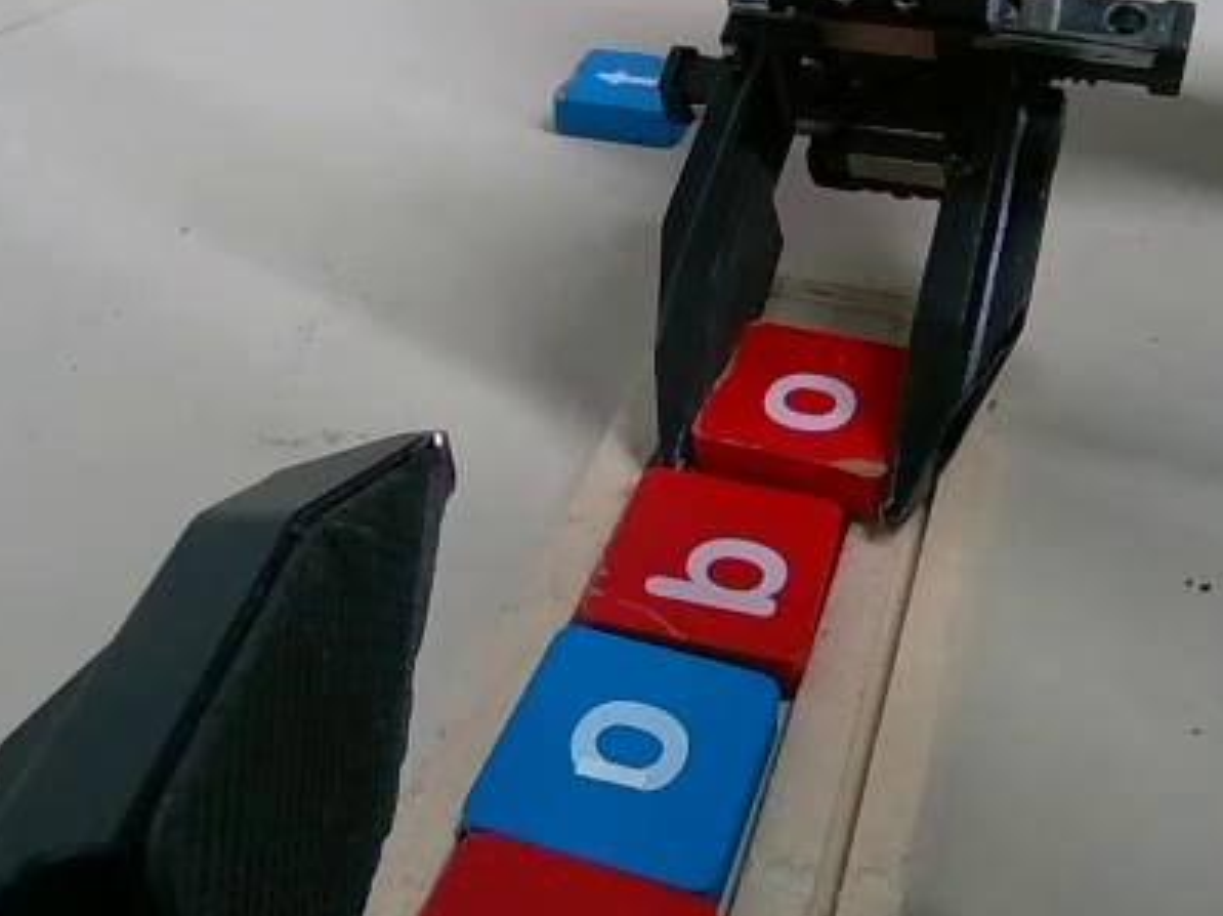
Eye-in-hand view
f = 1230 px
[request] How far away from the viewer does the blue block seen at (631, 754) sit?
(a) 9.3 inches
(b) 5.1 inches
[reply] (b)
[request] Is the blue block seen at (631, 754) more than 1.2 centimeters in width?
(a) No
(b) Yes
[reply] (b)
